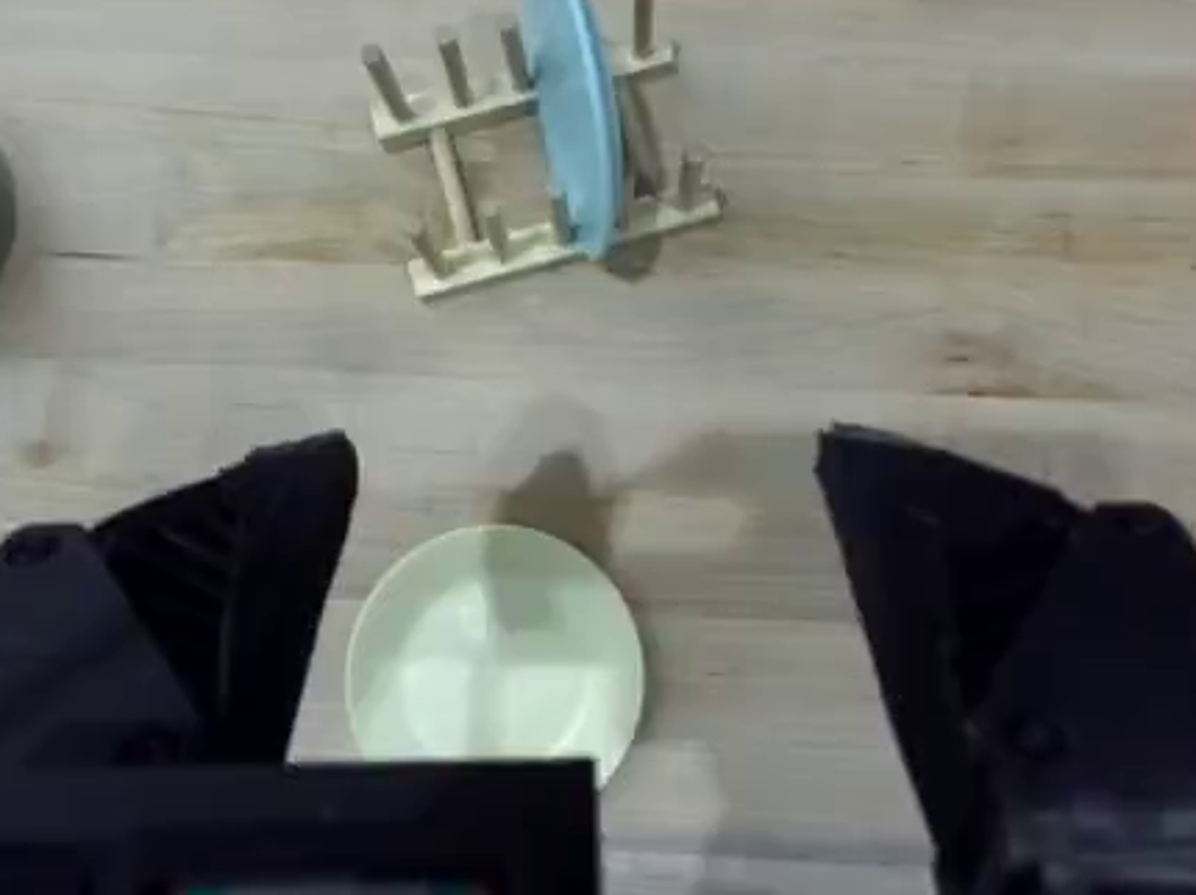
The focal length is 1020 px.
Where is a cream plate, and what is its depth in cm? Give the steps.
Location: (499, 657)
Endpoints: (351, 631), (643, 667)
Size in the image = √((643 - 351)² + (667 - 631)²) = 294 px
True size ≈ 11.4 cm
Depth = focal length × true size / size in the image = 1020 × 11.4 / 294 = 39.6 cm
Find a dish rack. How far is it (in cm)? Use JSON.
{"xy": [524, 132], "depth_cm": 42.7}
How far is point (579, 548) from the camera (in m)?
0.40
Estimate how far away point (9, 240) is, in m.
0.43
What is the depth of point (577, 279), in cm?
41.8
